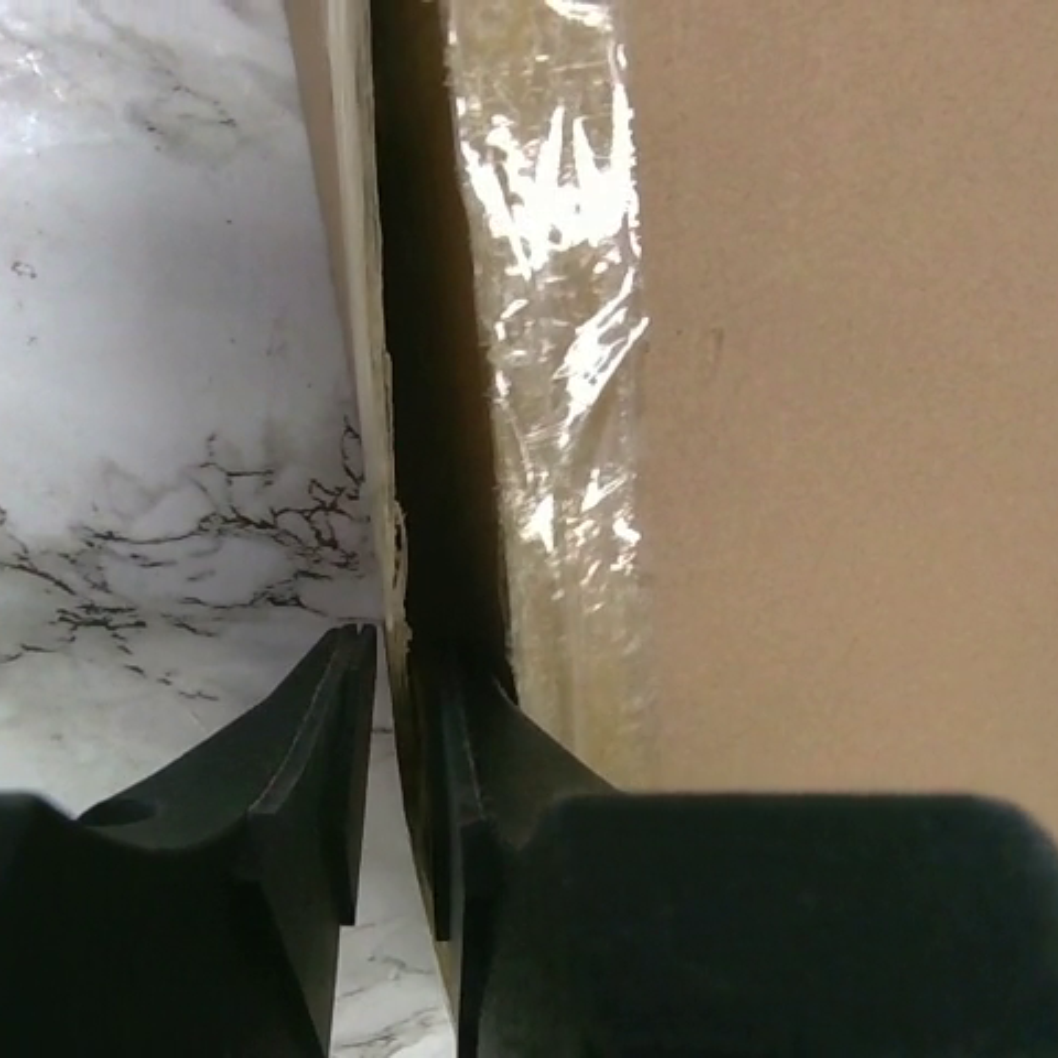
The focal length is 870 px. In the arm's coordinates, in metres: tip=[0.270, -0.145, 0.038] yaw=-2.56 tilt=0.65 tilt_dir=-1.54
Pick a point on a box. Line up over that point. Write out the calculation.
Box: at (754, 402)
Going straight down, the gripper lands at: (352, 593)
Offset right in the picture ≈ 0.086 m
Offset up in the picture ≈ 0.034 m
Picture right, in the arm's axes = (cos(yaw), sin(yaw)) = (cos(-2.56), sin(-2.56)) = (-0.836, -0.549)
Picture up, in the arm's axes = (-sin(yaw), cos(yaw)) = (0.549, -0.836)
Move = offset right × picture right + offset up × picture up = 0.086 × (-0.836, -0.549) + 0.034 × (0.549, -0.836) = (-0.053, -0.076) m
New position = tip + move = (0.270, -0.145) + (-0.053, -0.076) = (0.217, -0.221) m
Length of the move = √((-0.053)² + (-0.076)²) = 0.093 m
Lined up before moving (within 0.02 m)? 0.093 ≥ 0.02, so no
